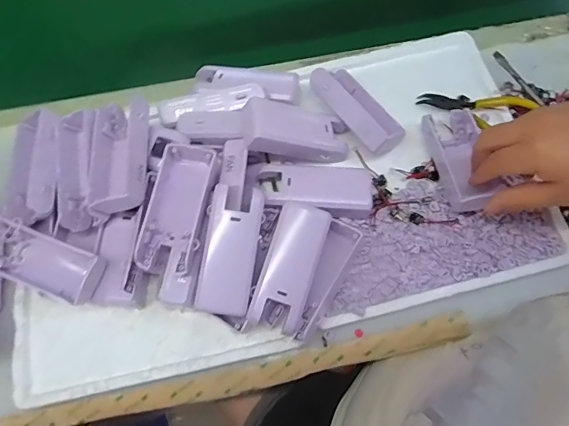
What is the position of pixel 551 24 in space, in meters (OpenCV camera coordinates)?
(0.322, -0.228, 0.519)

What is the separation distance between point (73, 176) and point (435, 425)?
0.367m

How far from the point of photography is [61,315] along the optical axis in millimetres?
396

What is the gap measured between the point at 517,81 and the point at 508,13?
14.0cm

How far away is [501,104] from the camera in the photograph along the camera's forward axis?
44.9 cm

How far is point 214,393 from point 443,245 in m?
0.250

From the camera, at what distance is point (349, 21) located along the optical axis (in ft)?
1.875

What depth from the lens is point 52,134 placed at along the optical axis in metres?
0.409

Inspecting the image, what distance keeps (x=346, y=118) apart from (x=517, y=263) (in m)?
0.210

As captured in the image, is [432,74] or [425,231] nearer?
[425,231]

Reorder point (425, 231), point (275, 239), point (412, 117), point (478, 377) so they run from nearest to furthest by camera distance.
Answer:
point (478, 377) → point (275, 239) → point (425, 231) → point (412, 117)

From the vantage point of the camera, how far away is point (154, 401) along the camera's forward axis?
0.385 meters

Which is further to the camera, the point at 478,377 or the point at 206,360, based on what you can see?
the point at 206,360

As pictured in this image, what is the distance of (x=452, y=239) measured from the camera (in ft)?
1.321

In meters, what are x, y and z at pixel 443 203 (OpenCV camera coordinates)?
(0.153, -0.009, 0.413)

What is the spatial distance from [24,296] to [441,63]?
0.484m

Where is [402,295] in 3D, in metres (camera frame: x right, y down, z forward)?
(0.106, 0.074, 0.386)

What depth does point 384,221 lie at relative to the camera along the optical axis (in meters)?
0.412

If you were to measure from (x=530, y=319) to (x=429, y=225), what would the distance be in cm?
14.4

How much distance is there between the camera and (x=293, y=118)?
1.333 ft

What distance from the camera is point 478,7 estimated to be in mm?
551

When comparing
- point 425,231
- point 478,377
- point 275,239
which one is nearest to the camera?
point 478,377
